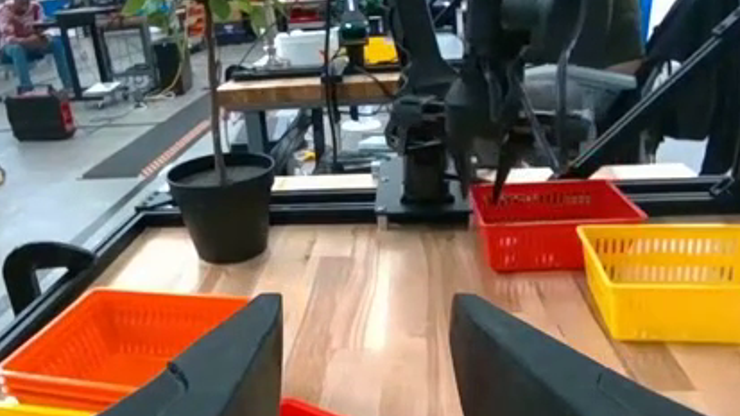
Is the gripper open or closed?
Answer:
The gripper is open, with a gap between its two fingers.
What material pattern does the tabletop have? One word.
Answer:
Wood
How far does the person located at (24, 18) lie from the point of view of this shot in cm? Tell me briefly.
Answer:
Looks like 451 cm.
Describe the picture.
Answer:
A robot gripper's view of a wood-look table with colourful plastic baskets, a potted plant and a black robot arm, with a busy workshop behind.
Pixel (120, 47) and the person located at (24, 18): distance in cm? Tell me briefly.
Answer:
91 cm or so.
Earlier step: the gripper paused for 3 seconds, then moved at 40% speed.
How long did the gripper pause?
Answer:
The gripper paused for 3 seconds.
